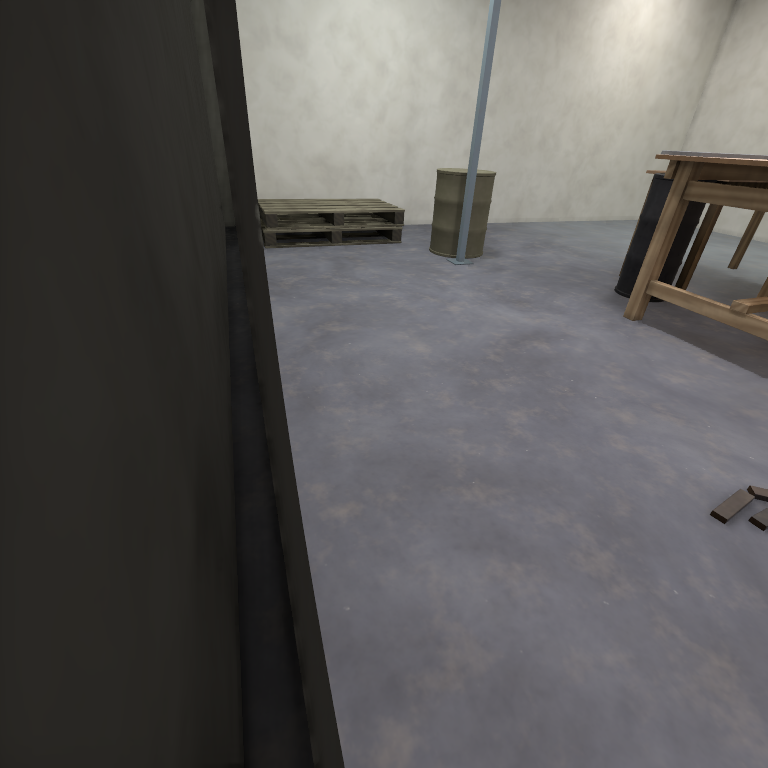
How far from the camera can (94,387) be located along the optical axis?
257 millimetres

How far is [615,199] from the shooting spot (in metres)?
5.157

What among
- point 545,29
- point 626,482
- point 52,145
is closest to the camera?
point 52,145

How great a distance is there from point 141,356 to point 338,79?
4.186m

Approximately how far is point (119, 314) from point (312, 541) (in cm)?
75.9

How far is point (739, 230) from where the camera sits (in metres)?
4.622

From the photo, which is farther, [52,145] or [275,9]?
[275,9]

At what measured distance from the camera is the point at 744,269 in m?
3.349

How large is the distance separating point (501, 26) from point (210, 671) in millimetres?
5122

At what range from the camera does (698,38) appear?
4.444 meters

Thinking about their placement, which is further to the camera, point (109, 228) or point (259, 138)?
point (259, 138)

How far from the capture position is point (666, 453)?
128.1 cm

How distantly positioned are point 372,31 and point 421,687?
14.885ft

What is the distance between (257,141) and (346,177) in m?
0.865

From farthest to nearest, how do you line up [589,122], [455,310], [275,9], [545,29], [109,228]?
1. [589,122]
2. [545,29]
3. [275,9]
4. [455,310]
5. [109,228]

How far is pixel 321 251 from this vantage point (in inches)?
129.52

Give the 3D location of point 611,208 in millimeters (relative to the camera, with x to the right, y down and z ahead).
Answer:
(2935, -2264, 5207)

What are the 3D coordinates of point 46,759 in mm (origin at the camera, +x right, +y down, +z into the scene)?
(-133, 148, 159)

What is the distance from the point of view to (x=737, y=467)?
1237 mm

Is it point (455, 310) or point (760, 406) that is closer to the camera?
point (760, 406)

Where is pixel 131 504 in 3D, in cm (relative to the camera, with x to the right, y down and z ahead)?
(-18.3, 8.7, 29.3)

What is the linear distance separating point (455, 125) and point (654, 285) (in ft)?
9.749

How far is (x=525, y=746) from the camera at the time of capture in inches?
25.39
